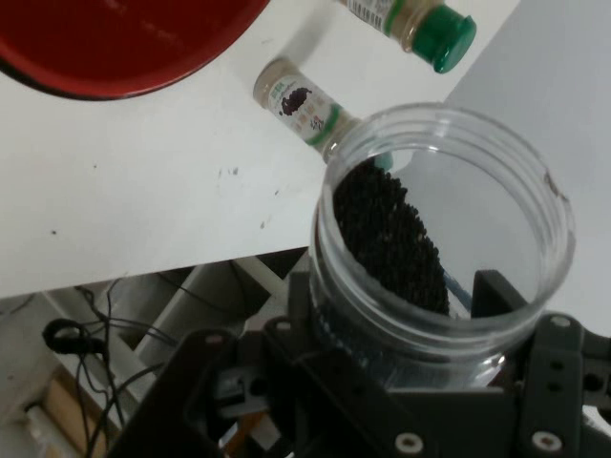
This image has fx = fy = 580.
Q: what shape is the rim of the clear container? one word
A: Round
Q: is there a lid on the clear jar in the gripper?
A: No, the top of the jar is open.
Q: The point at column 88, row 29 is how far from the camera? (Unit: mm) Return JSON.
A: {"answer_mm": 217}
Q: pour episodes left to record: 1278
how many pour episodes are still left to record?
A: 1278 episodes
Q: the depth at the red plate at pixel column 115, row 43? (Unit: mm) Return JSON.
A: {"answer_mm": 223}
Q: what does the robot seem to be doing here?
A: It seems to be holding a clear jar of small dark bits, maybe to pour them out.
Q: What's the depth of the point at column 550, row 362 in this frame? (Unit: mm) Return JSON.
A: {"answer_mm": 120}
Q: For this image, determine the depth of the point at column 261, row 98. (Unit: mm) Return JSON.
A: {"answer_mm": 407}
